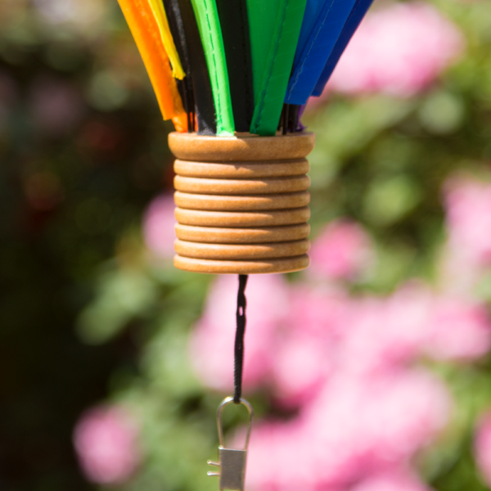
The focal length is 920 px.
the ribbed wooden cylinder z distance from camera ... 11.3 inches
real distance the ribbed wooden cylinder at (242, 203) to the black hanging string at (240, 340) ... 1.7 inches
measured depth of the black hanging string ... 11.4 inches
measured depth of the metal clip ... 11.6 inches
